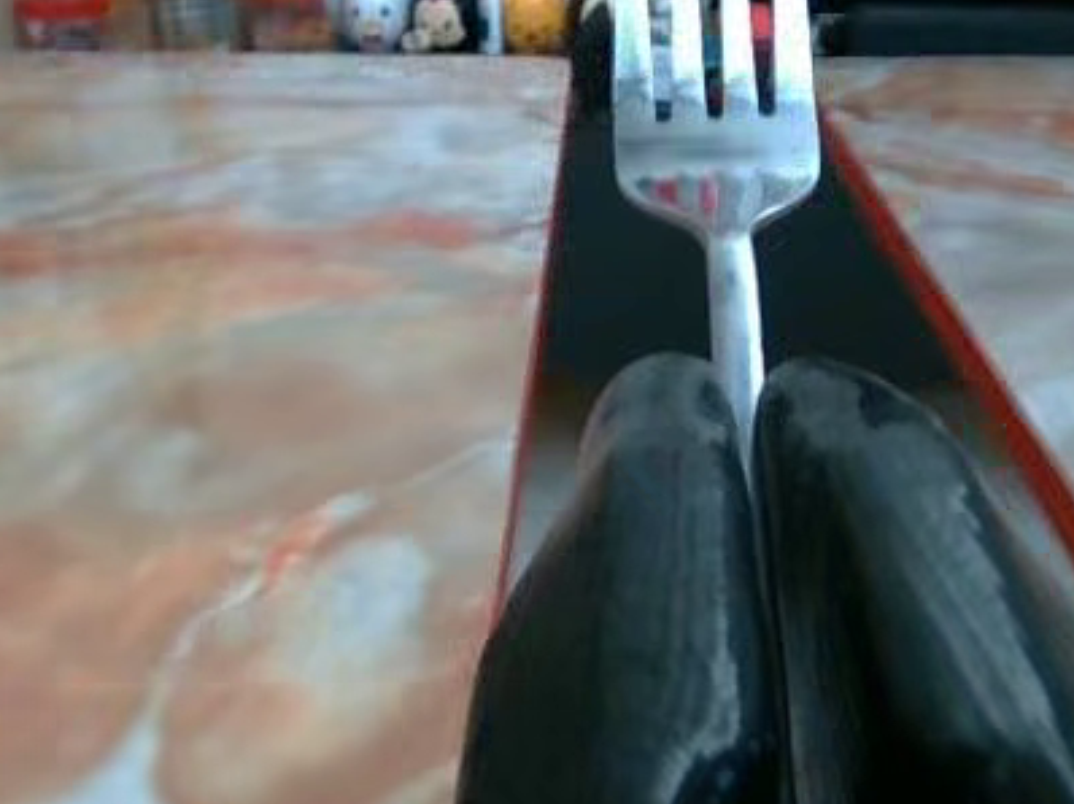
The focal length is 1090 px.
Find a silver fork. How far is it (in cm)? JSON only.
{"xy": [727, 171], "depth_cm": 12.4}
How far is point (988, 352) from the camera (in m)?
0.35
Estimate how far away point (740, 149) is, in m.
0.12
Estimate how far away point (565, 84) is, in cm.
65.6
